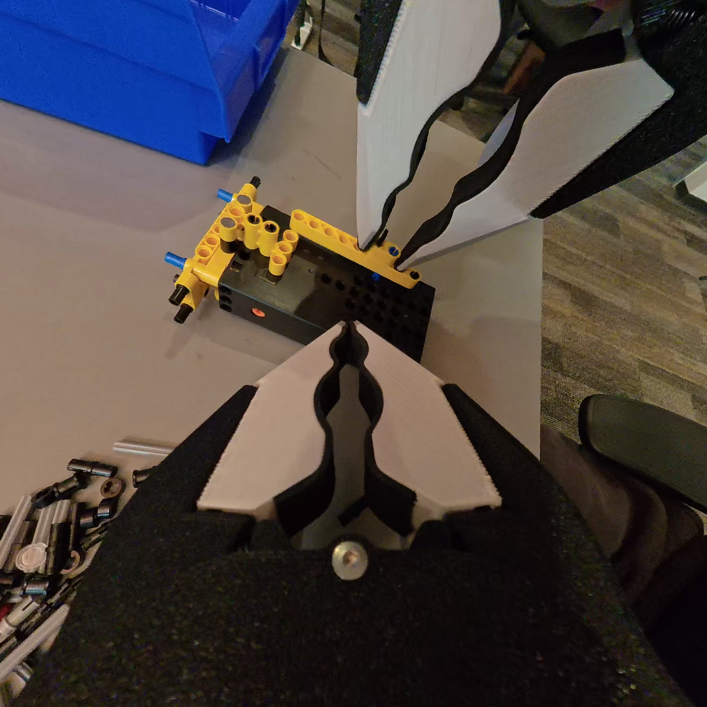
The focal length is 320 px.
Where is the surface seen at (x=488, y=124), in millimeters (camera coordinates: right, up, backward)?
(760, 1296, -1819)

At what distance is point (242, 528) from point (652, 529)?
0.391 metres

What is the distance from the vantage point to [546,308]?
1.358 meters

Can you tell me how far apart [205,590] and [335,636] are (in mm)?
21

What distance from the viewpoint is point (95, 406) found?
13.8cm

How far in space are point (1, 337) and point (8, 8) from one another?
0.483ft

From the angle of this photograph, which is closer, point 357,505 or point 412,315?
point 357,505

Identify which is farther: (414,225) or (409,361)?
(414,225)

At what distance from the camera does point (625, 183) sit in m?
2.032

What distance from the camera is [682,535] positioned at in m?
0.295

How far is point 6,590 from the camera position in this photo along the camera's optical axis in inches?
4.13

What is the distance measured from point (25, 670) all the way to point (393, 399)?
0.144m

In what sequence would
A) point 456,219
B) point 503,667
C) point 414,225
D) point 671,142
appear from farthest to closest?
point 414,225 > point 456,219 > point 671,142 > point 503,667

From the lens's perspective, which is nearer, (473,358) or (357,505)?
(357,505)

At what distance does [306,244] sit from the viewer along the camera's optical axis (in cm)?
16.5

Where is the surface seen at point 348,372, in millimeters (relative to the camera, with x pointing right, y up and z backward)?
(-3, -10, -177)

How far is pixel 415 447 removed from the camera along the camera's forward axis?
7.6 cm

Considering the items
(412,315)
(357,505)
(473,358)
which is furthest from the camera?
(473,358)

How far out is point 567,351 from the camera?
128.5 cm

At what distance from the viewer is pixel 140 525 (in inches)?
2.35

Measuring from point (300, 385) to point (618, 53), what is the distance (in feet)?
0.375

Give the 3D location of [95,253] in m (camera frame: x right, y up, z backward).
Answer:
(-0.134, 0.052, -0.166)

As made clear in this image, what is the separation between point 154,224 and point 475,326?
0.677 ft
